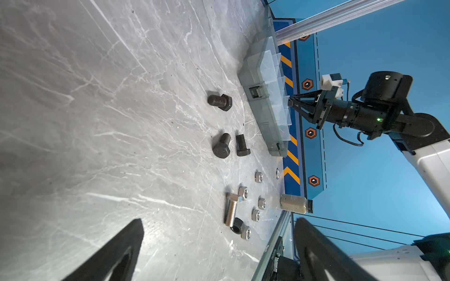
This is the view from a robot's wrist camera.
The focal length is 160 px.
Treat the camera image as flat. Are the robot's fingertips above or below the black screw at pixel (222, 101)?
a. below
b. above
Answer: a
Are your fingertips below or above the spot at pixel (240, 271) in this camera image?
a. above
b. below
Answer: a
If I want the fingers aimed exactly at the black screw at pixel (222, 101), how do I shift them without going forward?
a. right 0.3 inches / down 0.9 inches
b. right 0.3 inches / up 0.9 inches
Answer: b
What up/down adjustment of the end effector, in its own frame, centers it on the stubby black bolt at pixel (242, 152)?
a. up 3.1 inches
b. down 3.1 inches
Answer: b
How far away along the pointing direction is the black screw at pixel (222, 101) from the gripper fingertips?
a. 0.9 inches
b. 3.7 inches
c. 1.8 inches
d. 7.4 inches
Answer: d
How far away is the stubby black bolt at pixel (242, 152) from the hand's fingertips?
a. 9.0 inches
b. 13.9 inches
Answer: a
